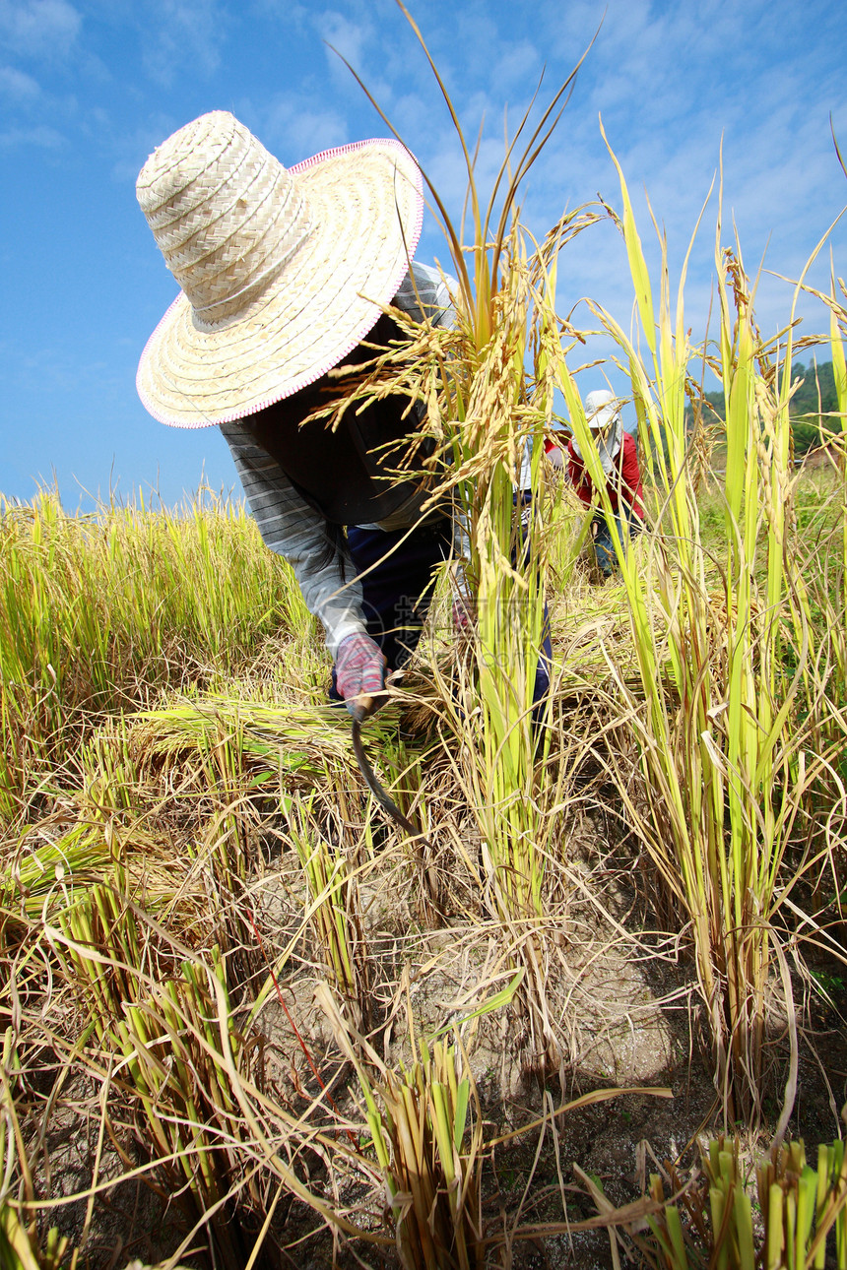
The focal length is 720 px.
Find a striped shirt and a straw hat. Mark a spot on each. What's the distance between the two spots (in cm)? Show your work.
Striped shirt: at (306, 520), depth: about 122.7 cm
Straw hat: at (268, 263), depth: about 92.1 cm
Difference in the image plane: about 27.9 cm
Depth difference = 122.7 - 92.1 = 30.6 cm
Straight-line distance = sqrt(difference in the image plane^2 + depth difference^2) = sqrt(27.9^2 + 30.6^2) = 41.4 cm
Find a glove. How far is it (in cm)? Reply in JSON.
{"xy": [359, 673], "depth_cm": 104.1}
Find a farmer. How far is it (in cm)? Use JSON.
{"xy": [280, 364], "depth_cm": 90.1}
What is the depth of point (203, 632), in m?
1.734
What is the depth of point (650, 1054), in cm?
74.5
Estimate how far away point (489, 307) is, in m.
0.682
